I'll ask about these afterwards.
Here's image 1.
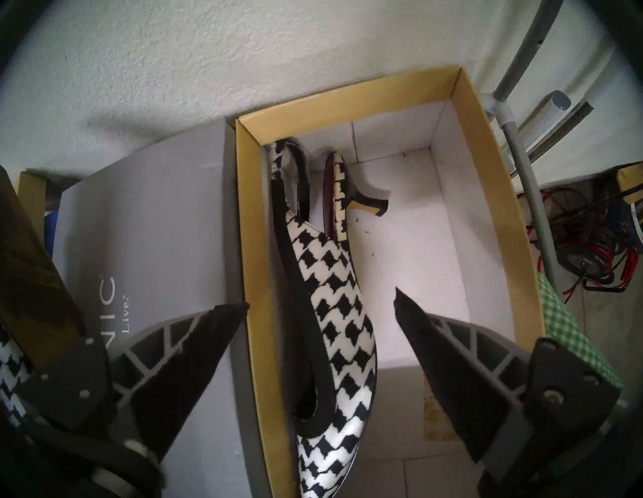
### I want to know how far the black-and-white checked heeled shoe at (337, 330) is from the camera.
Maybe 0.132 meters.

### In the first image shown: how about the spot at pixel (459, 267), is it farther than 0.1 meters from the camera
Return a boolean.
True

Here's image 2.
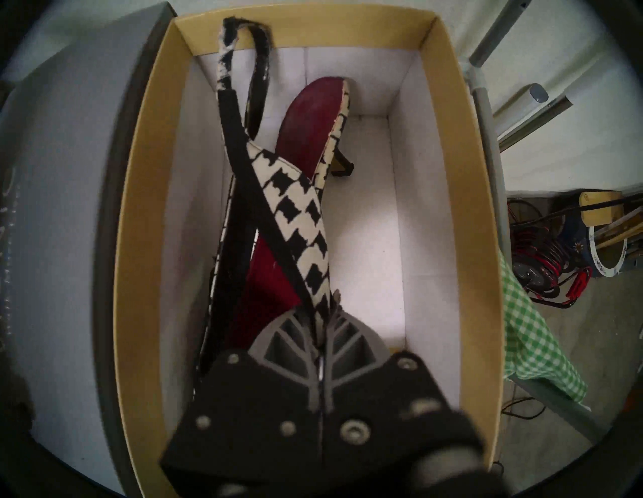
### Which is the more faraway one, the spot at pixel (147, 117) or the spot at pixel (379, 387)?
Looks like the spot at pixel (147, 117).

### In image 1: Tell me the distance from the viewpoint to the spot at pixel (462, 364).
Approximately 0.065 meters.

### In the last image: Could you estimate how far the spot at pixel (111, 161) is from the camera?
Approximately 0.082 meters.

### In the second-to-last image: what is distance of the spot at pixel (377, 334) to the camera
Looks like 0.200 meters.

